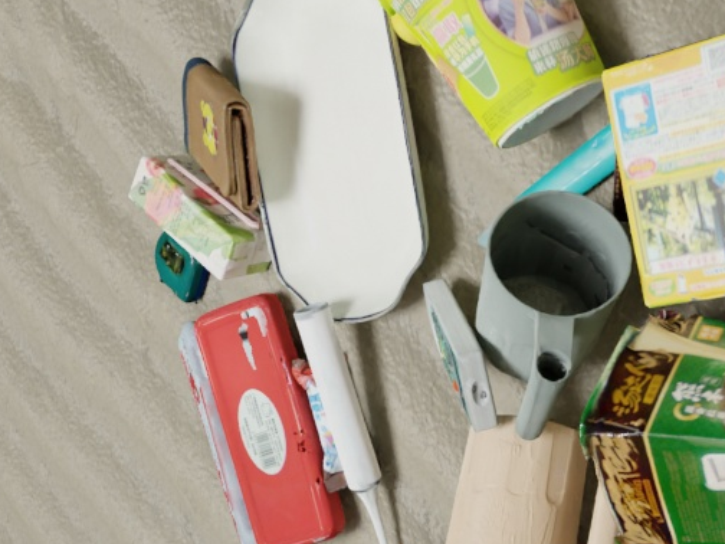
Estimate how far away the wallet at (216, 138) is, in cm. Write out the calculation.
Opposite edges: (195, 57), (252, 217)
Real size ≈ 12.8 cm
Apparent size = √((252 - 195)² + (217 - 57)²) = 170 px
Focal length ≈ 1320 px
Distance = focal length · real size / apparent size = 1320 · 12.8 / 170 = 99.4 cm
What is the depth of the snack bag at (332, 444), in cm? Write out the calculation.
Opposite edges: (308, 359), (348, 490)
Real size ≈ 10.4 cm
Apparent size = √((348 - 308)² + (490 - 359)²) = 137 px
Distance = focal length · real size / apparent size = 1320 · 10.4 / 137 = 100.2 cm
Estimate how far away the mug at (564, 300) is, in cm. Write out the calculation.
Opposite edges: (624, 230), (515, 432)
Real size ≈ 13.7 cm
Apparent size = √((624 - 515)² + (432 - 230)²) = 230 px
Distance = focal length · real size / apparent size = 1320 · 13.7 / 230 = 78.6 cm
